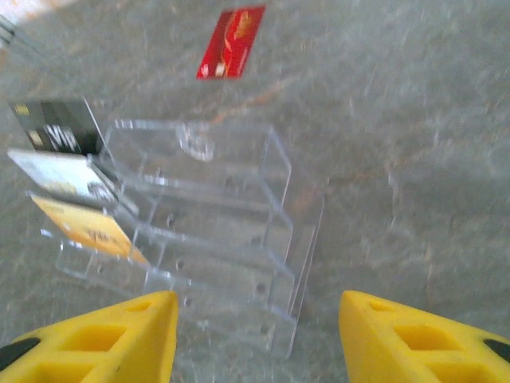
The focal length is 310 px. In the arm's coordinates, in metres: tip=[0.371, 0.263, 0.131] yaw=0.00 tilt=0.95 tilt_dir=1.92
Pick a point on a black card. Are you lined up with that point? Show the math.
Black card: at (62, 127)
Where the gripper would land if lowered straight down: (338, 315)
Error right in the picture ≈ -0.142 m
Error up in the picture ≈ 0.110 m
Picture right, in the arm's axes = (cos(yaw), sin(yaw)) = (cos(0.00), sin(0.00)) = (1.000, 0.000)
Picture up, in the arm's axes = (-sin(yaw), cos(yaw)) = (0.000, 1.000)
Move = error right * picture right + error up * picture up = -0.142 * (1.000, 0.000) + 0.110 * (0.000, 1.000) = (-0.142, 0.110) m
Goal = tip + move = (0.371, 0.263) + (-0.142, 0.110) = (0.229, 0.373) m
Length of the move = sqrt((-0.142)^2 + 0.110^2) = 0.180 m
Lined up (within 0.02 m)? 0.180 >= 0.02, so no
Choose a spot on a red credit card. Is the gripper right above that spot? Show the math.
Red credit card: at (225, 57)
Where the gripper would land if lowered straight down: (338, 315)
Error right in the picture ≈ -0.081 m
Error up in the picture ≈ 0.231 m
Picture right, in the arm's axes = (cos(yaw), sin(yaw)) = (cos(0.00), sin(0.00)) = (1.000, 0.000)
Picture up, in the arm's axes = (-sin(yaw), cos(yaw)) = (0.000, 1.000)
Move = error right * picture right + error up * picture up = -0.081 * (1.000, 0.000) + 0.231 * (0.000, 1.000) = (-0.081, 0.231) m
Goal = tip + move = (0.371, 0.263) + (-0.081, 0.231) = (0.290, 0.494) m
Length of the move = sqrt((-0.081)^2 + 0.231^2) = 0.245 m
Lined up (within 0.02 m)? 0.245 >= 0.02, so no
